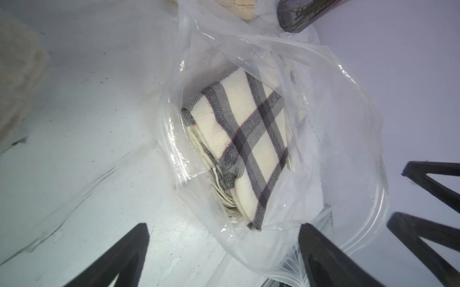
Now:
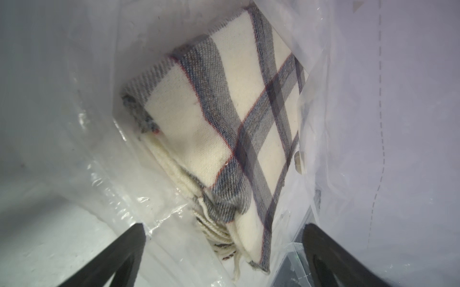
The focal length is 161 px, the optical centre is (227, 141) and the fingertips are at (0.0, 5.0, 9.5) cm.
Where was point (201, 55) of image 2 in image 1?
[215, 91]
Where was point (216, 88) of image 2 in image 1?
[223, 106]
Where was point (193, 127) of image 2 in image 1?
[211, 124]
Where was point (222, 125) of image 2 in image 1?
[226, 125]
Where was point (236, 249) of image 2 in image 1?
[238, 212]
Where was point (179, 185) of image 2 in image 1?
[202, 159]
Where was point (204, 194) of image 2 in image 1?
[216, 167]
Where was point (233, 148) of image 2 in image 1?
[232, 138]
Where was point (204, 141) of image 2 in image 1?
[216, 132]
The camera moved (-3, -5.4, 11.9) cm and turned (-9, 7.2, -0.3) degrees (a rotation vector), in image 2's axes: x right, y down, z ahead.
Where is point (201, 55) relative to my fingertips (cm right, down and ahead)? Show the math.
Same point in image 1: (215, 91)
Lens distortion: small
Without the rotation = (215, 91) rotated by (9, -7.2, 0.3) degrees = (193, 60)
Parallax in x = 193 - 201 = -8 px, too small to triangulate
Depth by eye ≈ 12.1 cm
Right of the camera ≈ -2.0 cm
Down from the camera ≈ -6.0 cm
From the fingertips = (right, down, depth) - fingertips = (-2.0, -6.0, 12.1) - (0.0, 5.0, 9.5) = (-2.0, -11.0, 2.6) cm
Between the fingers? no
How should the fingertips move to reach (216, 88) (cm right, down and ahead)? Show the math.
Same point in image 1: (223, 106)
Lens distortion: small
Without the rotation = (223, 106) rotated by (9, -7.2, 0.3) degrees = (202, 78)
Parallax in x = 202 - 216 = -14 px
Pixels from centre = 202 - 227 = -25 px
Depth = (focal length × move right - pixels from centre × move ahead) / parallax = (161 × (-3) - (-25) × 11.9) / (-14) = (-483 - (-297.5)) / (-14) = -185.5 / (-14) = 13.2 cm
Right of the camera ≈ -0.9 cm
Down from the camera ≈ -4.0 cm
From the fingertips = (right, down, depth) - fingertips = (-0.9, -4.0, 13.2) - (0.0, 5.0, 9.5) = (-0.9, -9.0, 3.7) cm
Between the fingers? no
